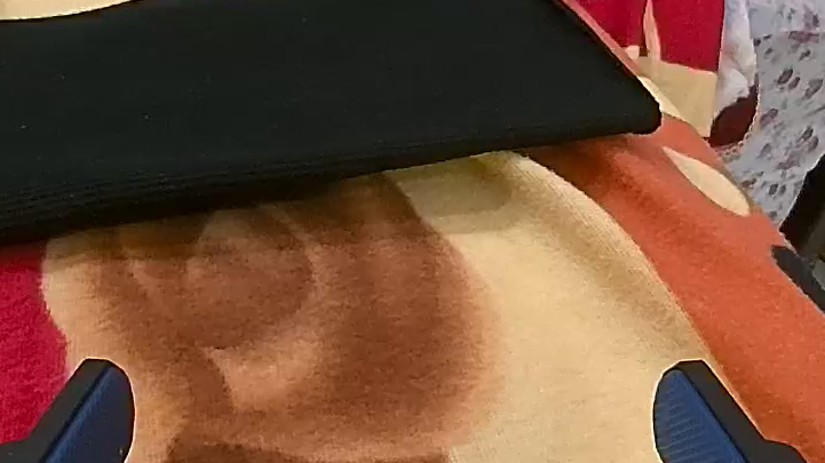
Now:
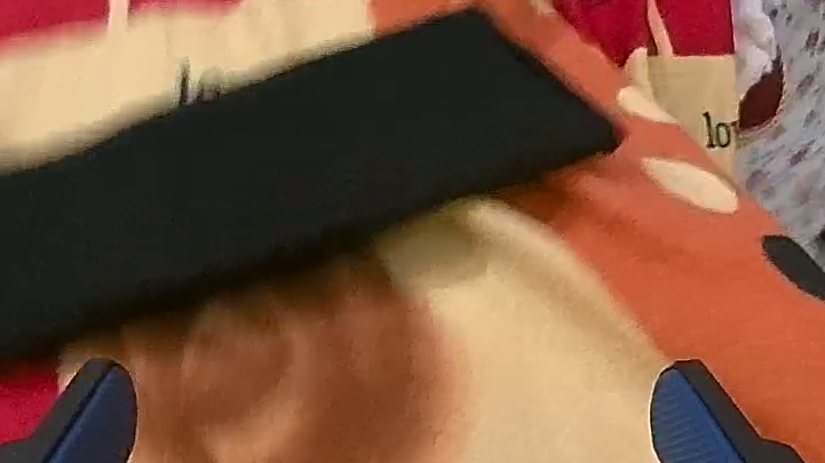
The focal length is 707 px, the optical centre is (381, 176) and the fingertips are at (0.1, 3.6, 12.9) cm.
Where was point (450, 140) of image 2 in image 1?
[487, 88]
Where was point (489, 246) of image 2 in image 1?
[523, 200]
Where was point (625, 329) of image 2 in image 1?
[666, 306]
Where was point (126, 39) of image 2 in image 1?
out of view
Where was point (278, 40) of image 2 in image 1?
out of view
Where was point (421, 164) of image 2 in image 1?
[456, 106]
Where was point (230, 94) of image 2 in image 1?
out of view
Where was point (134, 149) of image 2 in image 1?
[146, 35]
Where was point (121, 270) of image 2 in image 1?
[127, 162]
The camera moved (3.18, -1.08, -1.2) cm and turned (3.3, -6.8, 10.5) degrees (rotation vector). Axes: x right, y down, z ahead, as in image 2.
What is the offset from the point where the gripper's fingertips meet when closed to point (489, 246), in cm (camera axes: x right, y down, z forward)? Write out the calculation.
In image 1: (523, 200)
Lens distortion: small
Corrected for the turn = (523, 200) rotated by (-3.3, 6.8, -10.5) degrees = (619, 207)
Shift in x = 619 - 489 = 130 px
Pixels from centre = 619 - 381 = 238 px
Depth = (focal length * move right - pixels from centre * move ahead) / shift = (707 * 3.18 - 238 * (-1.2)) / 130 = (2248.26 - (-285.6)) / 130 = 2533.86 / 130 = 19.5 cm
Right of the camera = (x - centre x) * depth / focal length = (489 - 381) * 19.5 / 707 = 3.0 cm
Down from the camera = (y - centre y) * depth / focal length = (246 - 176) * 19.5 / 707 = 1.9 cm
From the fingertips = (right, down, depth) - fingertips = (3.0, 1.9, 19.5) - (0.1, 3.6, 12.9) = (2.9, -1.7, 6.6) cm
Between the fingers? no
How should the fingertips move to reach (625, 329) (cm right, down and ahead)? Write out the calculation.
In image 1: (666, 306)
Lens distortion: significant, but it mostly cancels in the depth
Corrected for the turn = (666, 306) rotated by (-3.3, 6.8, -10.5) degrees = (797, 291)
Shift in x = 797 - 625 = 172 px
Pixels from centre = 797 - 381 = 416 px
Depth = (focal length * move right - pixels from centre * move ahead) / shift = (707 * 3.18 - 416 * (-1.2)) / 172 = (2248.26 - (-499.2)) / 172 = 2747.46 / 172 = 16.0 cm
Right of the camera ~ 5.9 cm
Down from the camera ~ 3.7 cm
From the fingertips = (right, down, depth) - fingertips = (5.9, 3.7, 16.0) - (0.1, 3.6, 12.9) = (5.8, 0.1, 3.1) cm
Between the fingers? no
